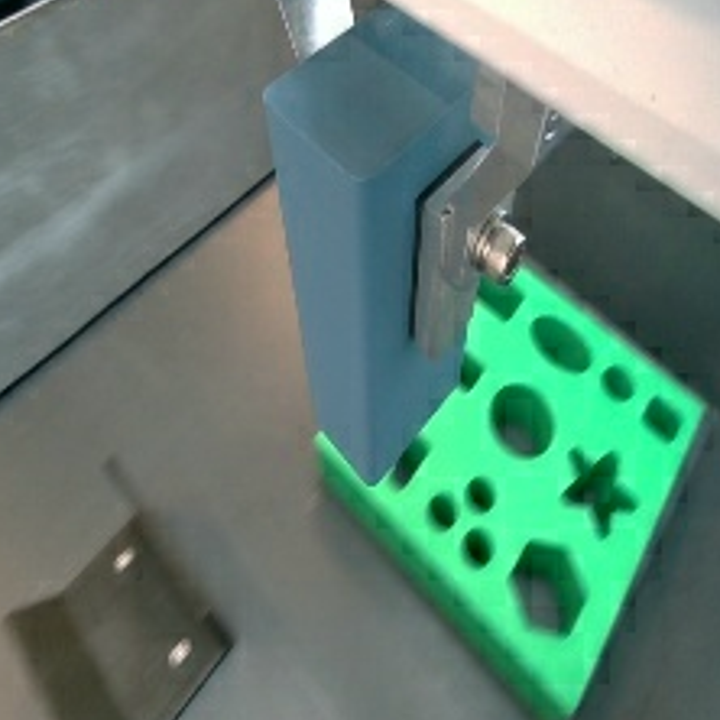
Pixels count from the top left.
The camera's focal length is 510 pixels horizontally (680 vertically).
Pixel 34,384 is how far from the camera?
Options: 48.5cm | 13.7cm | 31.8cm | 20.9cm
48.5cm
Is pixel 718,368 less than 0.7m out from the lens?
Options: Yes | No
Yes
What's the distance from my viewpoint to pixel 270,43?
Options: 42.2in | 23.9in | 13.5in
23.9in
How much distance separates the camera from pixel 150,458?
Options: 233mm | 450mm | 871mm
450mm
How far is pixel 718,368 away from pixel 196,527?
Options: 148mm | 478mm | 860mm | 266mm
478mm
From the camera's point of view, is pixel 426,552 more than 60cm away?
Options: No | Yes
No
